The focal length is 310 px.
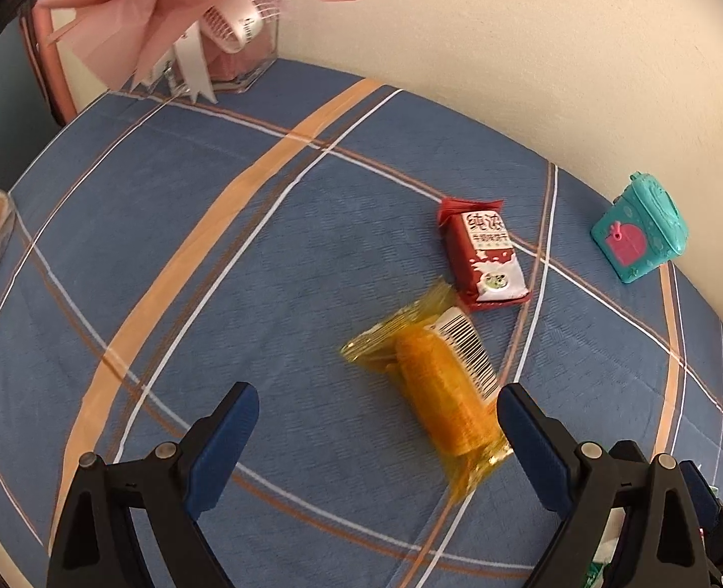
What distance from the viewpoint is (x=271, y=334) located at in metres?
0.176

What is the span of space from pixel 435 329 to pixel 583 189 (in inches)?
11.60

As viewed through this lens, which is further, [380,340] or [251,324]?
[251,324]

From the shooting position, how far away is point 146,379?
153mm

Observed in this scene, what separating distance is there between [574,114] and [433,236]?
0.263 m

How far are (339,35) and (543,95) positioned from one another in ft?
0.867

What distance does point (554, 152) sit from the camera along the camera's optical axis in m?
0.305

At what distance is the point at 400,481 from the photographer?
5.89 inches

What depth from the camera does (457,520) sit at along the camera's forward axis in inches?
5.55

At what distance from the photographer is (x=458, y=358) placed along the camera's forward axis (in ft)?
0.453

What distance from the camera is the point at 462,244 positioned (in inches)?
7.48

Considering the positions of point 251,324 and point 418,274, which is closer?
point 251,324

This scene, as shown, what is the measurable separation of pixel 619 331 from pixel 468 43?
34.2 centimetres

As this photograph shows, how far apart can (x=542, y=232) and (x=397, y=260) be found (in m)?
0.139

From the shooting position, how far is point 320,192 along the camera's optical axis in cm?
22.0

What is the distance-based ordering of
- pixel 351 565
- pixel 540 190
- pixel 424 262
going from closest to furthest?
pixel 351 565 → pixel 424 262 → pixel 540 190

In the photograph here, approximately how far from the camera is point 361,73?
0.332 metres

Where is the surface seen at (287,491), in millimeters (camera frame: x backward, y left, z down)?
(-141, 42, 107)

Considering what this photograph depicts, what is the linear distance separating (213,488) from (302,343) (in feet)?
0.369

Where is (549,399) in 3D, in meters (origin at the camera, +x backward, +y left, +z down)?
(-0.175, -0.128, 0.072)

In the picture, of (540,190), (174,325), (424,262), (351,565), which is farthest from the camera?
(540,190)

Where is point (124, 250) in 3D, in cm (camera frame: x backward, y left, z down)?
(-18.4, 18.2, -3.4)

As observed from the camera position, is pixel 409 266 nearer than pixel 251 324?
No
